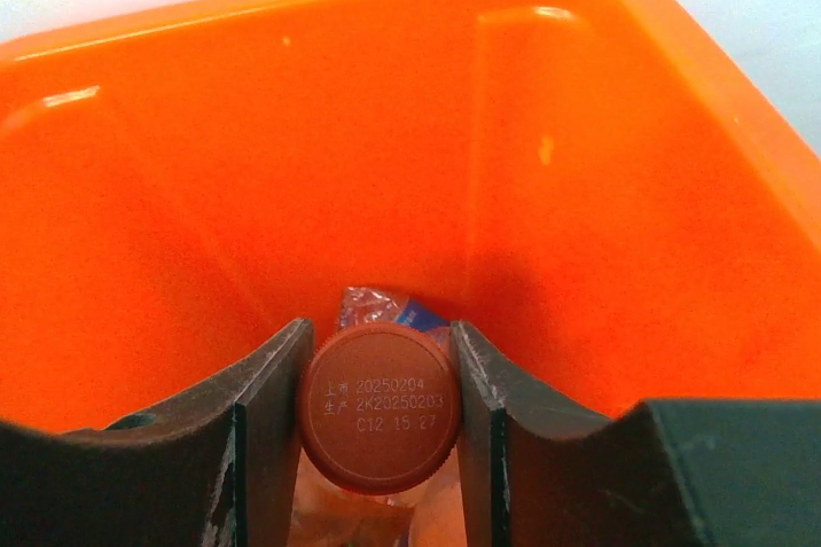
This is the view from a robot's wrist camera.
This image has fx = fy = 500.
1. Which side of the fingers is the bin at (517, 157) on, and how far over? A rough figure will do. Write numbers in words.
Seven centimetres to the right.
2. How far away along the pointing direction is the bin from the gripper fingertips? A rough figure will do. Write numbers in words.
Fifteen centimetres.
